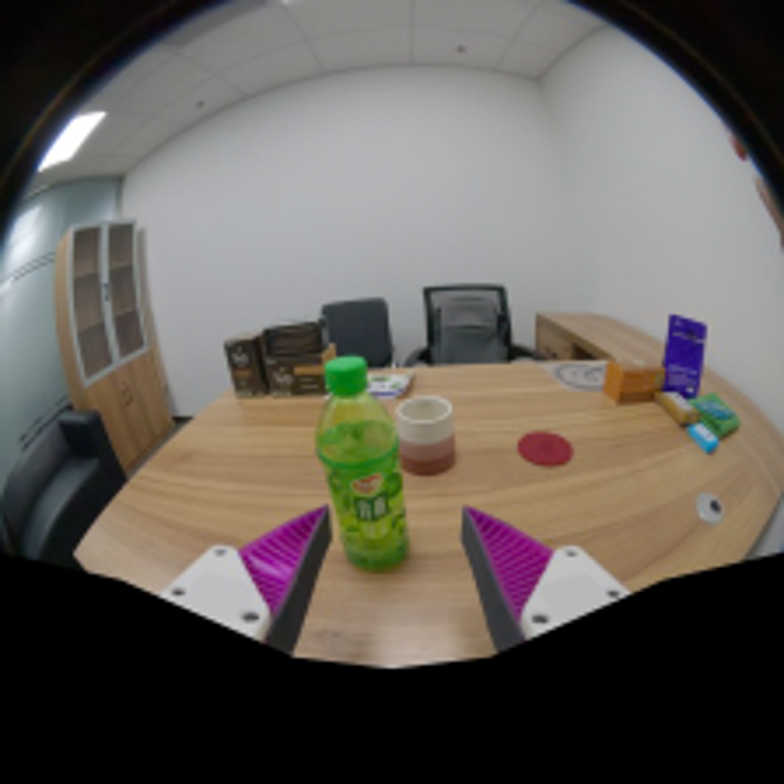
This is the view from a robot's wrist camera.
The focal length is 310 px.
Prompt: If the robot picked up the cup and carried it to the green bottle, would that object end up farther from the camera or closer to it than where it started?
Response: Closer.

Prompt: With the gripper fingers opening to 2 cm, is the green bottle too wide to fit between them?
Response: Yes.

